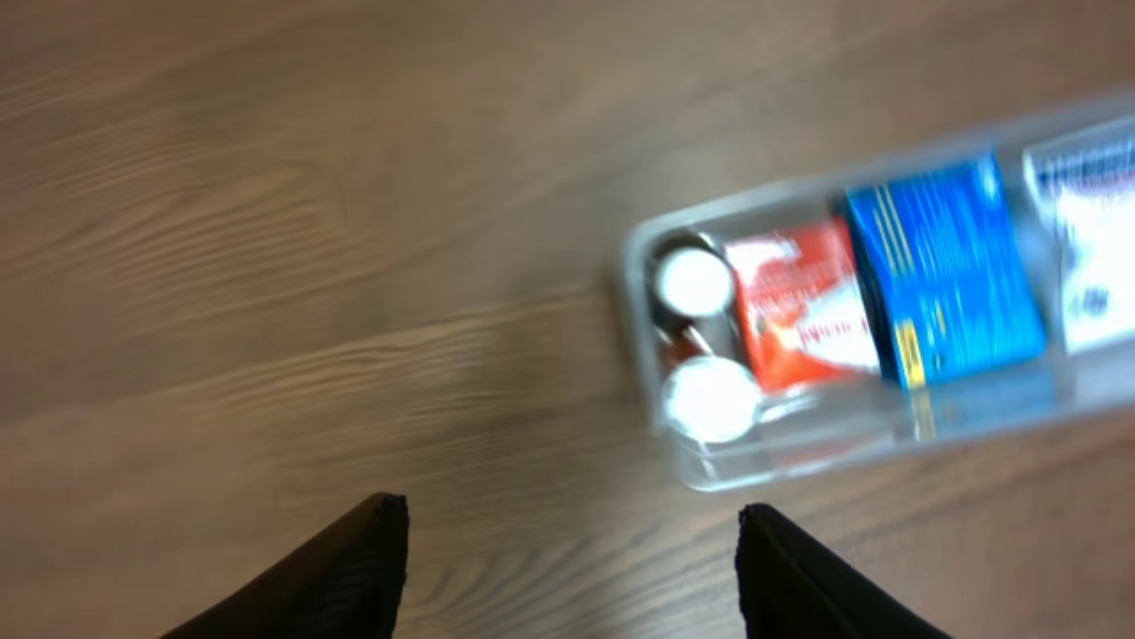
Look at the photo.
How far is the container from where the picture was taken? (Unit: inches) No need to be exact. -> approx. 14 in
Tell me the distance between the white cap @ (x=696, y=276) and the container @ (x=853, y=419). (Unit: inches) No need to be exact. -> approx. 7 in
Looking at this photo, what's the depth of the white cap @ (x=696, y=276)? (Unit: inches) No need to be exact. -> approx. 10 in
Tell me if the white cap @ (x=696, y=276) would slide into a 3 in opening without touching the sides. Write 1 for yes and 0 for no. -> 1
